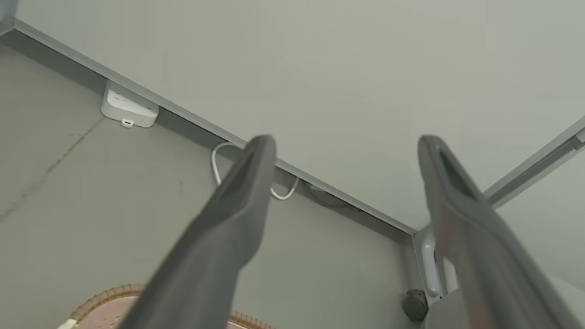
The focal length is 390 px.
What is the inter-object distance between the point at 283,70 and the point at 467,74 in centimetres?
33.1

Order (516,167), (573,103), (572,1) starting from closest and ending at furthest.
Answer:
(572,1) < (573,103) < (516,167)

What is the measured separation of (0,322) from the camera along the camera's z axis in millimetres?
500

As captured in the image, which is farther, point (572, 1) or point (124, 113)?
point (124, 113)

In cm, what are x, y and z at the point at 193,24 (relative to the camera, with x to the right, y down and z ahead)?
(-16.1, -23.1, 63.7)

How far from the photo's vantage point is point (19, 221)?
57.4cm

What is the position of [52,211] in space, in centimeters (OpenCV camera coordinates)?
(-33.6, 6.3, 60.4)

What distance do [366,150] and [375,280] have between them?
0.300 metres

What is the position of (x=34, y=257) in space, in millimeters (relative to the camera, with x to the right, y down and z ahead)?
(-329, 117, 557)

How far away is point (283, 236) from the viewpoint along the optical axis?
798 mm

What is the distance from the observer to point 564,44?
570 millimetres

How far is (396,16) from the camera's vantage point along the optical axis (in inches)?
22.85

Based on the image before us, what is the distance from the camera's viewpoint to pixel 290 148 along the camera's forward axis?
2.583ft

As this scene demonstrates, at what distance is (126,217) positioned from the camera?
25.88 inches

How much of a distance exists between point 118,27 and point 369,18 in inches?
16.29

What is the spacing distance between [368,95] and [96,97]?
0.509 metres

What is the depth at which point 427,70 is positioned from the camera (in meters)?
0.635

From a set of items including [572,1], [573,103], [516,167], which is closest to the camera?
[572,1]

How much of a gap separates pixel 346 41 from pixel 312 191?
406mm

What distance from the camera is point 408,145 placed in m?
0.748

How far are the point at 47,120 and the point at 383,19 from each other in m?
0.577

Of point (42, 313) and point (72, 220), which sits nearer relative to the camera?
point (42, 313)

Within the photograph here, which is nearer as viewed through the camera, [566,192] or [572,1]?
[572,1]
